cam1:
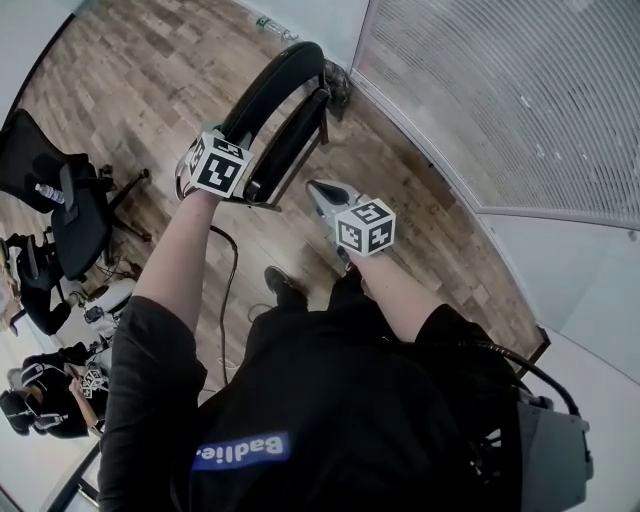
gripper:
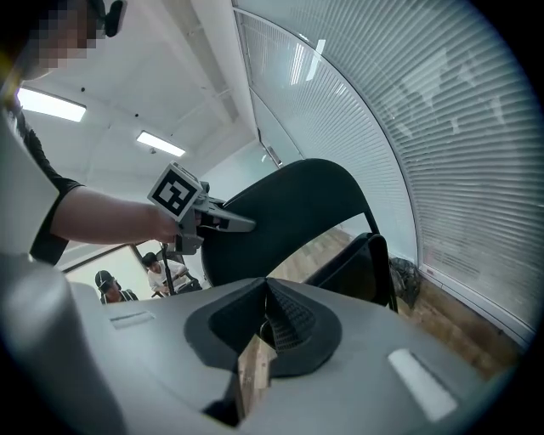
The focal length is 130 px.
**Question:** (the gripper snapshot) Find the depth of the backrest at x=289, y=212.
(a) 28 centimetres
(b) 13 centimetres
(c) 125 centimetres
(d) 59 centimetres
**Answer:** (a)

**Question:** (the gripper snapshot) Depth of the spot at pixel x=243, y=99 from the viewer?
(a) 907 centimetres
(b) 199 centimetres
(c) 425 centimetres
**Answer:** (b)

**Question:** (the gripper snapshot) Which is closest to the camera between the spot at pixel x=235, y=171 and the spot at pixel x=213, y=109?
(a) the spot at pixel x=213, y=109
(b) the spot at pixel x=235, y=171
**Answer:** (a)

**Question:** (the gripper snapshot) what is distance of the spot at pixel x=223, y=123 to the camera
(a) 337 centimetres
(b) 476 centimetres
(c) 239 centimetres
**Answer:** (a)

